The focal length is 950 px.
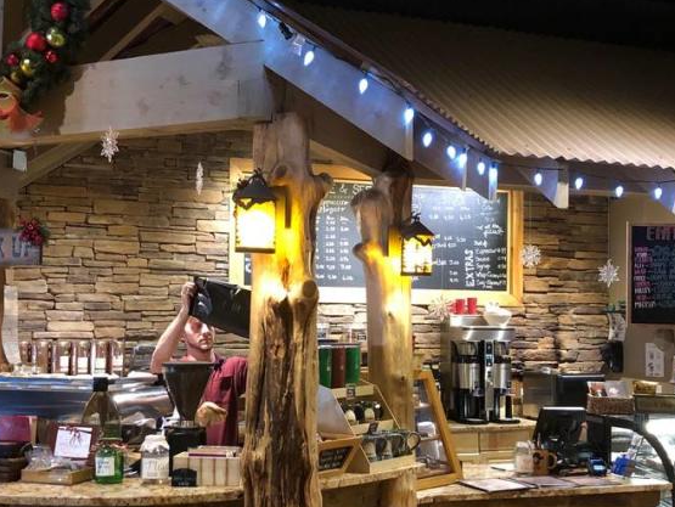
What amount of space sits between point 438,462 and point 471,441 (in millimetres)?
1935

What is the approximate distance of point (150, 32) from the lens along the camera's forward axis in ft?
21.9

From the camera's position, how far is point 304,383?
4165mm

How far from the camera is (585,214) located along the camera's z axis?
31.6 ft

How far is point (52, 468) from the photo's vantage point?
430 centimetres

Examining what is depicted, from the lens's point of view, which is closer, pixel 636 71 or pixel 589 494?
pixel 589 494

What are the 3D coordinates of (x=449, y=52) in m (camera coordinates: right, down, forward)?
(0.80, -1.44, 7.00)

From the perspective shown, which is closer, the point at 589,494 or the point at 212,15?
the point at 212,15

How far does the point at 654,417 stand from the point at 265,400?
10.2 ft

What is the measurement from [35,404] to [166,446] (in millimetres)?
1516

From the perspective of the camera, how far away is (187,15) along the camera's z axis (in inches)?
176

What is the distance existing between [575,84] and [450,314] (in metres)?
2.45

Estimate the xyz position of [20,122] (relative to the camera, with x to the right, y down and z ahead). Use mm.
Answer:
(-1553, -641, 4662)

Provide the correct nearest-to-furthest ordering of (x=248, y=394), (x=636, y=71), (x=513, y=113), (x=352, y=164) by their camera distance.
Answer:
1. (x=248, y=394)
2. (x=352, y=164)
3. (x=513, y=113)
4. (x=636, y=71)

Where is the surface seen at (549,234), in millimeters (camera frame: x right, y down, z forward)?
(2057, -183, 9398)

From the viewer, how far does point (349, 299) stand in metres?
8.42

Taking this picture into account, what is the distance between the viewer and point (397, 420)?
5.27 metres

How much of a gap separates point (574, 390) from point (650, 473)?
1818 mm

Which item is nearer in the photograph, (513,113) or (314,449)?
(314,449)

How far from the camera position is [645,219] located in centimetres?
907

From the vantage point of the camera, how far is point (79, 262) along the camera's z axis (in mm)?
7936

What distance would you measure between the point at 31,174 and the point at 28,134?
124 inches

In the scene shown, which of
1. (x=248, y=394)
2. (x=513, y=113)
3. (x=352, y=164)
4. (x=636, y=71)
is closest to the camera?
(x=248, y=394)
